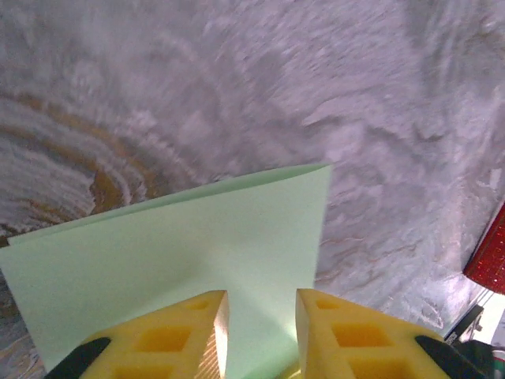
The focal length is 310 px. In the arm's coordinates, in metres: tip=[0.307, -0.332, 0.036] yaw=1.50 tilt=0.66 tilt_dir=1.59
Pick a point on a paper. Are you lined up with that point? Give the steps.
Paper: at (241, 236)
Where the gripper would land, going straight down: (223, 271)
Offset right in the picture ≈ 0.007 m
Offset up in the picture ≈ 0.012 m
Picture right, in the arm's axes = (cos(yaw), sin(yaw)) = (cos(1.50), sin(1.50)) = (0.071, 0.997)
Picture up, in the arm's axes = (-sin(yaw), cos(yaw)) = (-0.997, 0.071)
Move = offset right * picture right + offset up * picture up = 0.007 * (0.071, 0.997) + 0.012 * (-0.997, 0.071) = (-0.011, 0.008) m
New position = tip + move = (0.307, -0.332) + (-0.011, 0.008) = (0.296, -0.324) m
Distance to move = sqrt((-0.011)^2 + 0.008^2) = 0.014 m
Lined up (within 0.02 m)? 0.014 < 0.02, so yes
